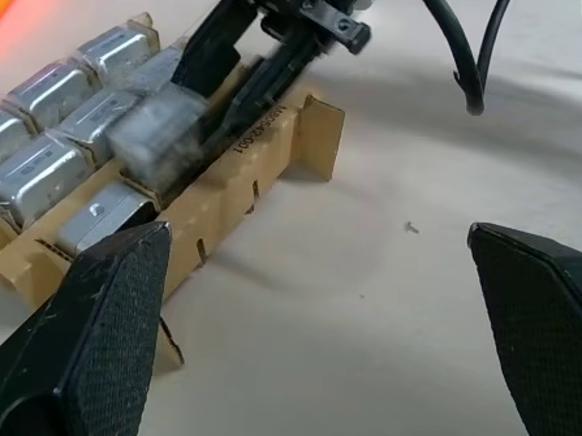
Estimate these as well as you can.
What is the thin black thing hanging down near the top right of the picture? A black cable or hose
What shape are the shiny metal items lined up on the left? Rectangular blocks with rounded corners
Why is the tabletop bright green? It isn't green; it's a pale, whitish colour
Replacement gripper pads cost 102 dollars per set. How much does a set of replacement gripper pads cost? 102 dollars
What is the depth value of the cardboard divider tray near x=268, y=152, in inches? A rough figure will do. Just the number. 10
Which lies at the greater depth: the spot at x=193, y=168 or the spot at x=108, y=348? spot at x=193, y=168
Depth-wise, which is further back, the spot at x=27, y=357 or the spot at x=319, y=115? spot at x=319, y=115
